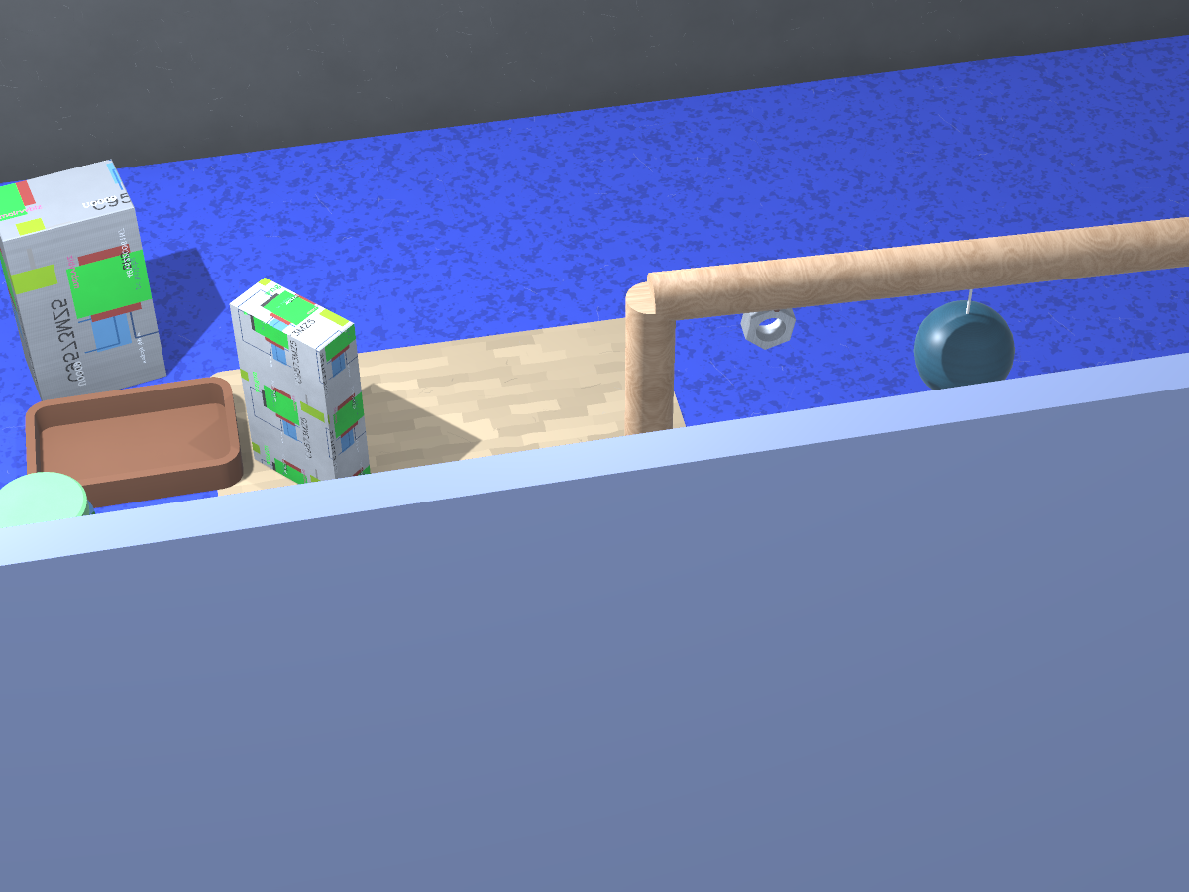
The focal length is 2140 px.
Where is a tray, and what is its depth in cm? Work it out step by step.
Position in the image: (139, 440)
Edge pixels: (27, 460), (237, 430)
Size in pixels = √((237 − 27)² + (460 − 430)²) = 212 px
Physical size ≈ 15.8 cm
Depth = focal length × physical size / size in pixels = 2140 × 15.8 / 212 = 159.5 cm
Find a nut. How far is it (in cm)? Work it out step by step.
Position in the image: (771, 331)
Edge pixels: (743, 332), (792, 327)
Size in pixels = √((792 − 743)² + (332 − 327)²) = 49 px
Physical size ≈ 2.8 cm
Depth = focal length × physical size / size in pixels = 2140 × 2.8 / 49 = 122.3 cm
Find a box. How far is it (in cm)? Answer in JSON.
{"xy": [300, 385], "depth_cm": 154.9}
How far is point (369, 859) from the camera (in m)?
0.99
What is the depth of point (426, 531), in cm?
84.6
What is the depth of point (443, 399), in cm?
170.2
